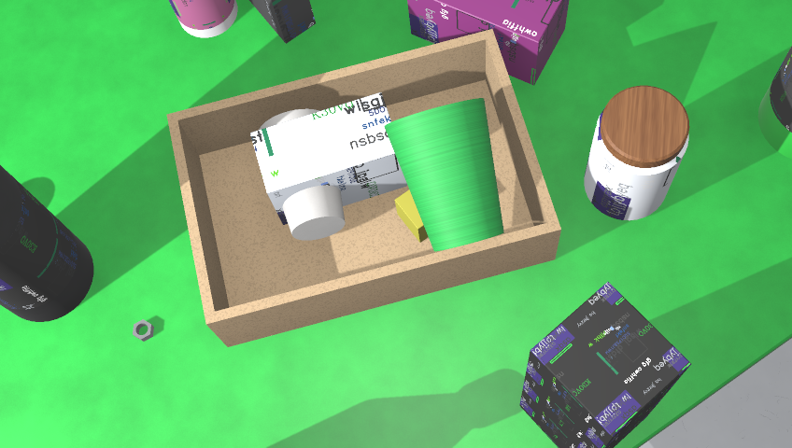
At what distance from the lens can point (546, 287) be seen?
87.6cm

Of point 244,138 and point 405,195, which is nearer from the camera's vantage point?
point 405,195

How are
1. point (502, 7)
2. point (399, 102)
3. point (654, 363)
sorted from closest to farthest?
point (654, 363), point (502, 7), point (399, 102)

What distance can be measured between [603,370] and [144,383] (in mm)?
421

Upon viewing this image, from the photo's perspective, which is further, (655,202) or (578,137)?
(578,137)

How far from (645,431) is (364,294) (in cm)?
25.9

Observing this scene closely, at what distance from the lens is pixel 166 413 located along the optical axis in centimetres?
86.1

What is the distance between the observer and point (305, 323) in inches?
34.33

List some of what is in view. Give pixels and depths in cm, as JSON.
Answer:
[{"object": "cup", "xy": [450, 172], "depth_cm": 79.0}]

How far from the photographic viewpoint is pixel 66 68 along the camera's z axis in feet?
3.273

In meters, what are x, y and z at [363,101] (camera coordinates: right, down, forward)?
(-0.028, -0.107, 0.868)

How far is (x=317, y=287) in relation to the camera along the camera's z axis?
32.00 inches

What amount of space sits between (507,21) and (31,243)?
447mm

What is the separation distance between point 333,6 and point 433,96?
0.483 ft

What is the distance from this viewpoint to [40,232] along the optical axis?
80.3 cm

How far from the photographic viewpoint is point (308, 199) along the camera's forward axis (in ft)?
2.808

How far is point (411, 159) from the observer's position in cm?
80.1

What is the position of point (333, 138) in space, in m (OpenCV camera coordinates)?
(-0.054, -0.074, 0.857)
